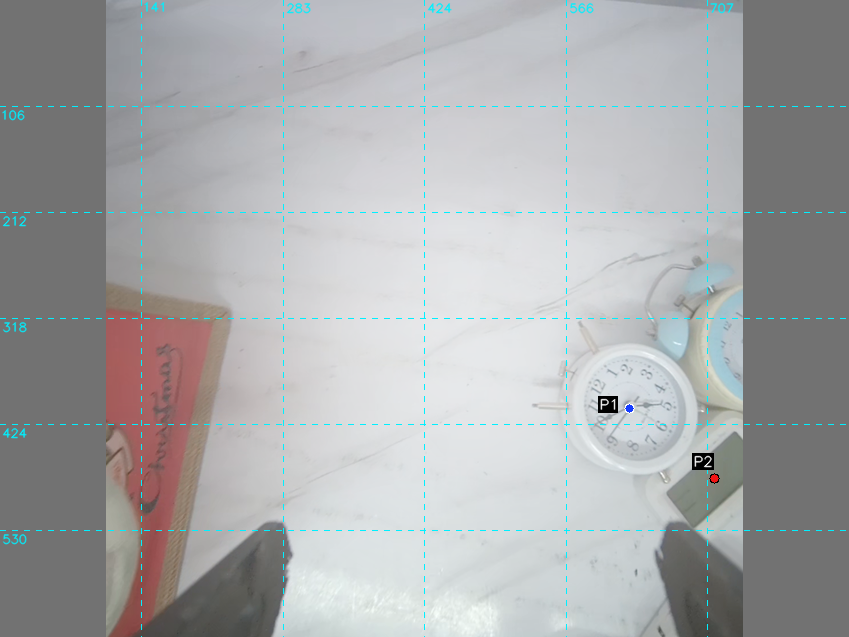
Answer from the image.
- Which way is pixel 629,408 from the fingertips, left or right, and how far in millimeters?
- 107 mm to the right
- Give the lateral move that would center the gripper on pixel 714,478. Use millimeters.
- 169 mm to the right
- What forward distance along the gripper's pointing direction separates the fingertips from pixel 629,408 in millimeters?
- About 152 mm
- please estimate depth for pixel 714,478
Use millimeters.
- About 270 mm
